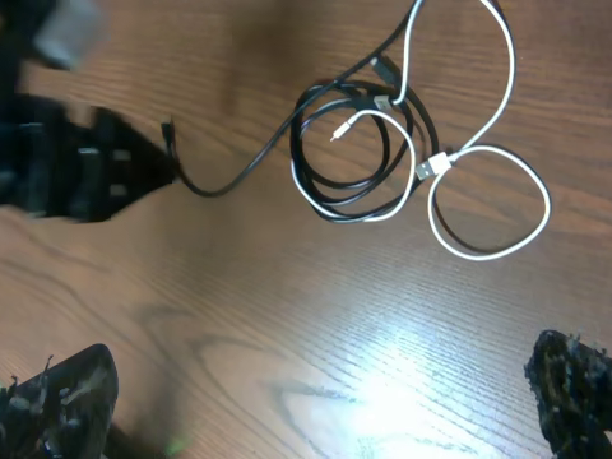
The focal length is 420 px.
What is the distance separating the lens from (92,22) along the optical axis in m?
0.25

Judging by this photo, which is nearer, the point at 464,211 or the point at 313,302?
the point at 464,211

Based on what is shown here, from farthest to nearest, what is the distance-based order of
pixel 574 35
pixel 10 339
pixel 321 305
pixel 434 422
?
pixel 10 339 → pixel 321 305 → pixel 434 422 → pixel 574 35

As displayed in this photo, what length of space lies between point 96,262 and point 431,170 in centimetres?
44.2

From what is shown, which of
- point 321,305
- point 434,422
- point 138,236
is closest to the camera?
point 434,422

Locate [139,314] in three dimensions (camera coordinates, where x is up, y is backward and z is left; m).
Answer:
(-0.103, -0.504, 0.202)

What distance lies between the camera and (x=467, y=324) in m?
0.32

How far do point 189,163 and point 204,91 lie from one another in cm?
8.1

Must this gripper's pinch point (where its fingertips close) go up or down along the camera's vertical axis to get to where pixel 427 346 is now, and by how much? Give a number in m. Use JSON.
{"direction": "down", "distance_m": 0.061}

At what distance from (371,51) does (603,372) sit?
0.33 meters

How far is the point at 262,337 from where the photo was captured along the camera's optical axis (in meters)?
0.42

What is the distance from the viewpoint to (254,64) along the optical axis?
416 mm

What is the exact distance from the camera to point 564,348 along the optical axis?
0.09 m

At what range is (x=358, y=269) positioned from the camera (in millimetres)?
363

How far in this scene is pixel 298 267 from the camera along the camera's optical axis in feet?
1.29

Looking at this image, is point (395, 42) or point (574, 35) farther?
point (395, 42)

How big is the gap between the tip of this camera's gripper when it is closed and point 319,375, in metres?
0.31

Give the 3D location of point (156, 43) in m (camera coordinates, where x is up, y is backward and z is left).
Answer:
(0.218, -0.485, 0.176)

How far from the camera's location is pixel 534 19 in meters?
0.29

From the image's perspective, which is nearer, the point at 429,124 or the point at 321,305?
the point at 429,124

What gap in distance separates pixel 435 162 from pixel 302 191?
121mm

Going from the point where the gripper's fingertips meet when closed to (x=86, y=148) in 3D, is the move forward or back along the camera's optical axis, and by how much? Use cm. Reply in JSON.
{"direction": "forward", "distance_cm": 13.6}

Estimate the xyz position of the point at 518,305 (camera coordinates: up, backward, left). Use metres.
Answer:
(-0.056, -0.302, -0.157)

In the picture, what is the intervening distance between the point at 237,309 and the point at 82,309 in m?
0.27

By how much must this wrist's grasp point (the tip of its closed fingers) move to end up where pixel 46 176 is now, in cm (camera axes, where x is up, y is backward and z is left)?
(6.3, -12.8, 14.1)

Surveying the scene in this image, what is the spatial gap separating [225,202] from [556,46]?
12.53 inches

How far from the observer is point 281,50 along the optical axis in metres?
0.40
